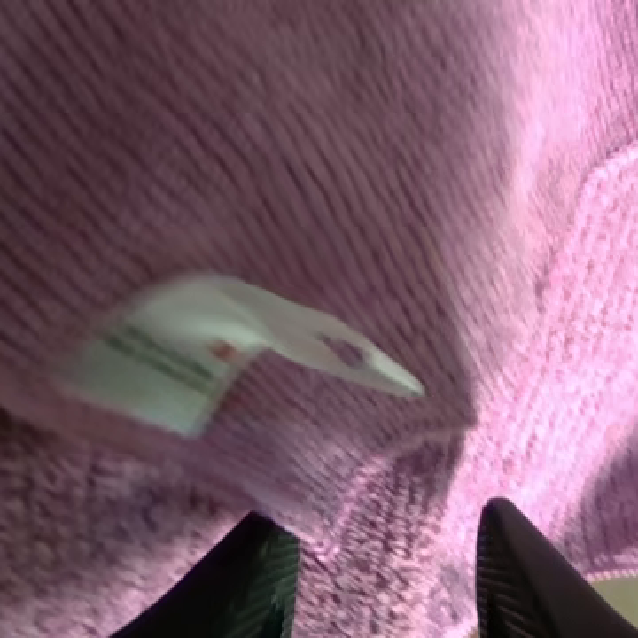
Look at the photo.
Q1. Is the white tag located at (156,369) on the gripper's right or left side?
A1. From the hand's current position, the white tag is to the left.

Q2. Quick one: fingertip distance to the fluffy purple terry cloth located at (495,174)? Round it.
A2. Measured from the fingertips, the fluffy purple terry cloth is 6 cm away.

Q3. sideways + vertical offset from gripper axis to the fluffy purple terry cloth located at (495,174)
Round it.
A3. The in-plane displacement from the gripper axis to the fluffy purple terry cloth located at (495,174) amounts to 2 cm right and 5 cm up.

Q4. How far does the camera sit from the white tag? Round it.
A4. The photo places the white tag at a depth of 8 cm.

